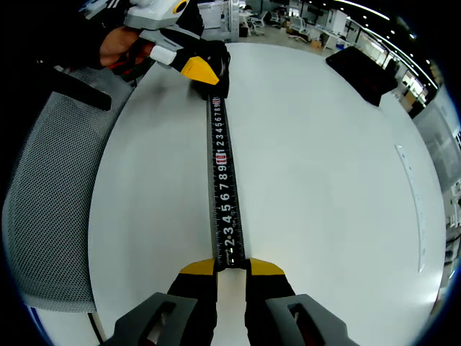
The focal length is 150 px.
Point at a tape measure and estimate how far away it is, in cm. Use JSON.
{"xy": [226, 223], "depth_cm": 11.9}
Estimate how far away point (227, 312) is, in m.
0.105
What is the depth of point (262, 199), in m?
0.148
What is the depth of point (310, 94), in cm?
21.4
